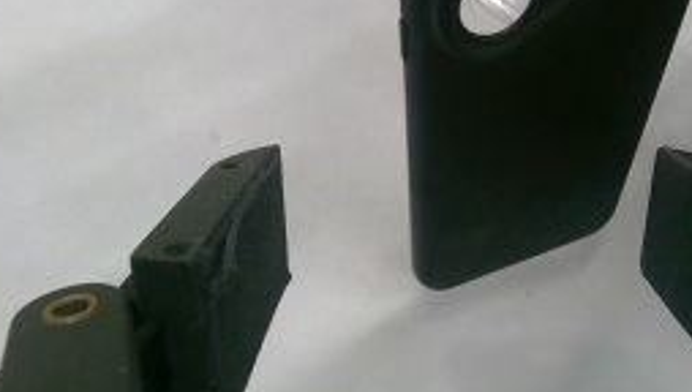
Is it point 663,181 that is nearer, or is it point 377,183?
point 663,181

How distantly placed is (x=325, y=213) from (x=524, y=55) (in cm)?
11.8

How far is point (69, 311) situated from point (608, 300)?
22.1 centimetres

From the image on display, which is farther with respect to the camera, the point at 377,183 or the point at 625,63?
the point at 377,183

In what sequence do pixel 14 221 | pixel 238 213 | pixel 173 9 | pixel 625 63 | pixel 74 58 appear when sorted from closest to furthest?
pixel 238 213
pixel 625 63
pixel 14 221
pixel 74 58
pixel 173 9

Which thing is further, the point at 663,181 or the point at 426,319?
the point at 426,319

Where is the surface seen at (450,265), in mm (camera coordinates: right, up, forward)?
(33, -21, 182)

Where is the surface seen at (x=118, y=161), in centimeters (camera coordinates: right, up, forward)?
(-8.2, 1.3, 22.3)

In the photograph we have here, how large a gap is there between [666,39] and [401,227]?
4.82 inches

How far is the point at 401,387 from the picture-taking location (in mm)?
205

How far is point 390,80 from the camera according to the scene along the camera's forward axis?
0.893ft

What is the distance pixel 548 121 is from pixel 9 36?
208mm

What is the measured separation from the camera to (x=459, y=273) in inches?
7.33

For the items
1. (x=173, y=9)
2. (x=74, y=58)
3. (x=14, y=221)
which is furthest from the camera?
(x=173, y=9)

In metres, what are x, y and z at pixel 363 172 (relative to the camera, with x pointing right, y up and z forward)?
(0.008, 0.010, 0.244)

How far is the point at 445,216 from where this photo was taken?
164 mm

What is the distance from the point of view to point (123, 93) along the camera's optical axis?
238 millimetres

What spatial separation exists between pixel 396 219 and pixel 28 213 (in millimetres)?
129

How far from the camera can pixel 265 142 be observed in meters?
0.241

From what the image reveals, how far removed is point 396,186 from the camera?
0.244 m

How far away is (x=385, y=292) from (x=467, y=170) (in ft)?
0.270

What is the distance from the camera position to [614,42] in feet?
0.448

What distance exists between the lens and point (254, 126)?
243 millimetres
